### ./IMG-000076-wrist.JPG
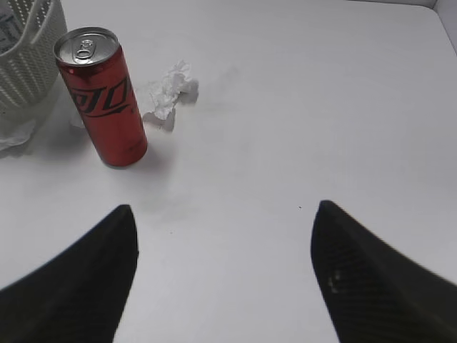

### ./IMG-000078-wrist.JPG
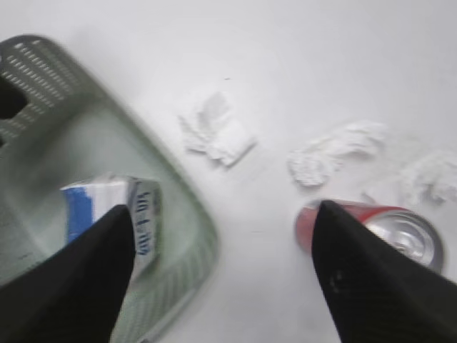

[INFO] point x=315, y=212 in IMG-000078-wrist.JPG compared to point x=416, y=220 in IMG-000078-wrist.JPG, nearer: Point x=416, y=220 in IMG-000078-wrist.JPG.
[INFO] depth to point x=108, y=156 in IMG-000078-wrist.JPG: 12.5 in.
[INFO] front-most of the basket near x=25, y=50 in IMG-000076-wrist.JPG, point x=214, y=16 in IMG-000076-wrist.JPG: The basket near x=25, y=50 in IMG-000076-wrist.JPG.
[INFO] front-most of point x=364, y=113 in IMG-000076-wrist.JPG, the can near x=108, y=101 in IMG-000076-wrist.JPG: The can near x=108, y=101 in IMG-000076-wrist.JPG.
